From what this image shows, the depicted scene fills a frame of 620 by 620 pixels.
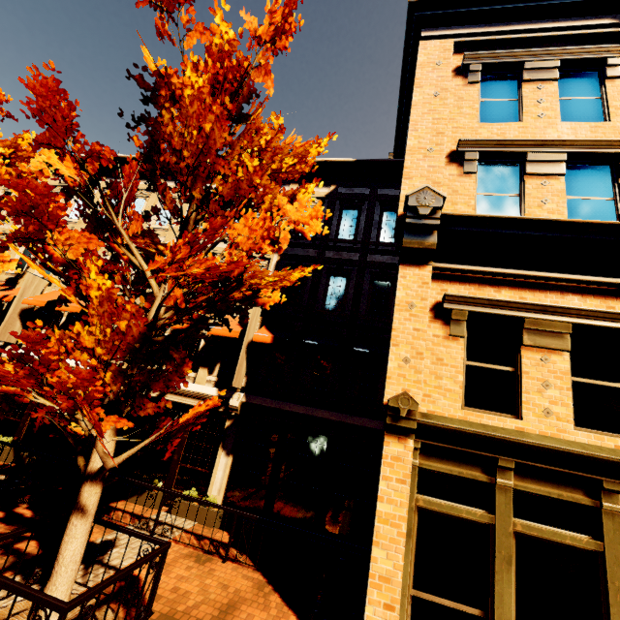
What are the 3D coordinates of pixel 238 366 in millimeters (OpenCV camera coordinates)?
(-2299, 1830, 10008)

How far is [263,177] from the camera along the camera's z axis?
5.82 metres

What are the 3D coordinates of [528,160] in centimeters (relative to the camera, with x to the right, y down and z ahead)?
(499, -342, 708)

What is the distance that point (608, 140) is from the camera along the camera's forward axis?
676cm

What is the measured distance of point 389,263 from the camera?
37.0ft

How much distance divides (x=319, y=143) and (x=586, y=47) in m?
7.65

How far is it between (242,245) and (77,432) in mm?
4631

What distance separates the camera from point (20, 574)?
5.39 metres

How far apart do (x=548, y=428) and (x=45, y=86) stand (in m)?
9.00

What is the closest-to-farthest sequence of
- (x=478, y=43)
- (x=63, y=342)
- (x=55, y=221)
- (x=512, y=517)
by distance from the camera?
(x=55, y=221) → (x=63, y=342) → (x=512, y=517) → (x=478, y=43)

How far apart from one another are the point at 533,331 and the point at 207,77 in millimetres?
7151

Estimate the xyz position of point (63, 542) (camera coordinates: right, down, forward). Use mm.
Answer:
(-3588, 3391, 4512)

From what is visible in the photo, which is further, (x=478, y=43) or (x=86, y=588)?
(x=478, y=43)

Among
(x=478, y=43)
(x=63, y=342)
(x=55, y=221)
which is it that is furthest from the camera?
(x=478, y=43)

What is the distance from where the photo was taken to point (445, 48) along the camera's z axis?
8516mm

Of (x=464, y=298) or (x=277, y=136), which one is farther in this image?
(x=464, y=298)

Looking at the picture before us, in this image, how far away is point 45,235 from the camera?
4500mm

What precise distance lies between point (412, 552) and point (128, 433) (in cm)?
999

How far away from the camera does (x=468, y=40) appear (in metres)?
8.55

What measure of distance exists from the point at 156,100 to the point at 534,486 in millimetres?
8826

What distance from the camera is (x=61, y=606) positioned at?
11.5ft

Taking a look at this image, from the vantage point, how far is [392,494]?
524 cm

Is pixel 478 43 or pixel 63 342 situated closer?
pixel 63 342
